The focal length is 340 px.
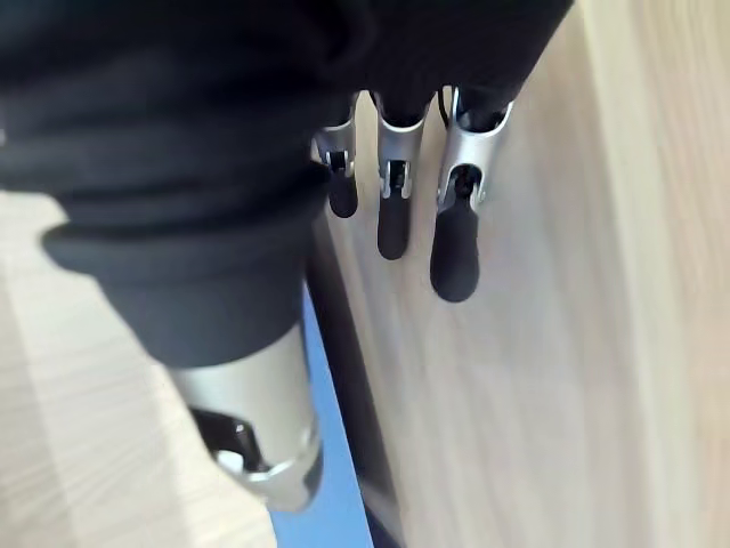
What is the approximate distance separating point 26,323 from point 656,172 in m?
0.48

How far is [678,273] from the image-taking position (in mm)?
97

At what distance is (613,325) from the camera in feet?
0.35

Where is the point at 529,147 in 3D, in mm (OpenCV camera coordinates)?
(55, -44, 109)

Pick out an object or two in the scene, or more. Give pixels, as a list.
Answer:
- blue strip [332, 467]

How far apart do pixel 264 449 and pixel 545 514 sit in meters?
0.13

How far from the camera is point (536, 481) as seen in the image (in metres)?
0.13

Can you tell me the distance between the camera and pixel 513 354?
12.6 centimetres

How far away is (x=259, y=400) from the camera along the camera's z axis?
6.0cm

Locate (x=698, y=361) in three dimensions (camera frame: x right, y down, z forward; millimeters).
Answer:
(99, 21, 98)

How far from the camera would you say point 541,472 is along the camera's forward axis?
0.423ft

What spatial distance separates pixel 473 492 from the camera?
0.483ft

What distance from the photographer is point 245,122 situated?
4.5 cm

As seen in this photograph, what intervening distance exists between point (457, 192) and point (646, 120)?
5.2cm

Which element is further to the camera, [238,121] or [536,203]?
[536,203]

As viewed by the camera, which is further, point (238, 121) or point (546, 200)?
point (546, 200)

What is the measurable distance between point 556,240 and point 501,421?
0.234ft

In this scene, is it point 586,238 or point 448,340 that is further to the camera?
point 448,340
